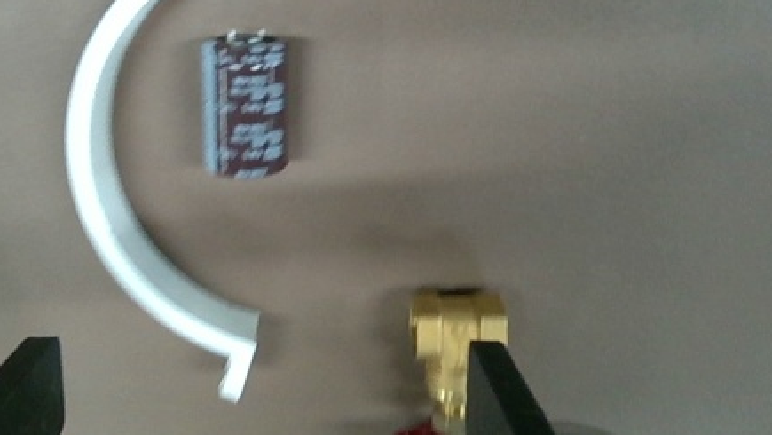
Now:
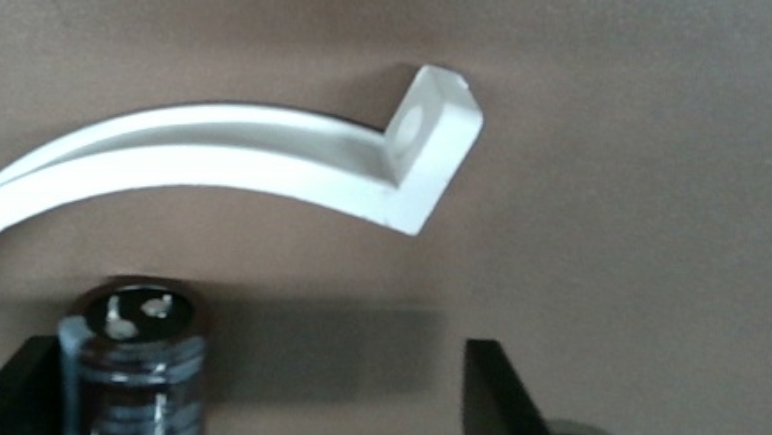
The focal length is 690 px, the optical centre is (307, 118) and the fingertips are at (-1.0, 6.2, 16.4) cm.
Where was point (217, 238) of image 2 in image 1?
[290, 3]
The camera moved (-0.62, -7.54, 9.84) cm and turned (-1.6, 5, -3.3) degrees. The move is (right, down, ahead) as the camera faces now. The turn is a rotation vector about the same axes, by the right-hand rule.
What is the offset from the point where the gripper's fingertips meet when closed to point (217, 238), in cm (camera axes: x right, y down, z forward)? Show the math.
Same point in image 1: (290, 3)
Lens distortion: small
With the camera's turn undone = (290, 3) rotated by (1.6, -5, 3.3) degrees = (237, -20)
Shift in y = -20 - 238 = -258 px
Pixels from centre = -20 - 118 = -138 px
Depth = (focal length * move down - pixels from centre * move ahead) / shift = (690 * (-7.54) - (-138) * 9.84) / (-258) = (-5202.6 - (-1357.92)) / (-258) = -3844.68 / (-258) = 14.9 cm
Right of the camera = (x - centre x) * depth / focal length = (217 - 307) * 14.9 / 690 = -1.9 cm
Down from the camera = (y - centre y) * depth / focal length = (238 - 118) * 14.9 / 690 = 2.6 cm
Offset = (right, down, depth) - fingertips = (-1.9, 2.6, 14.9) - (-1.0, 6.2, 16.4) = (-0.9, -3.6, -1.5) cm
Would the fingertips close on that exact spot? no
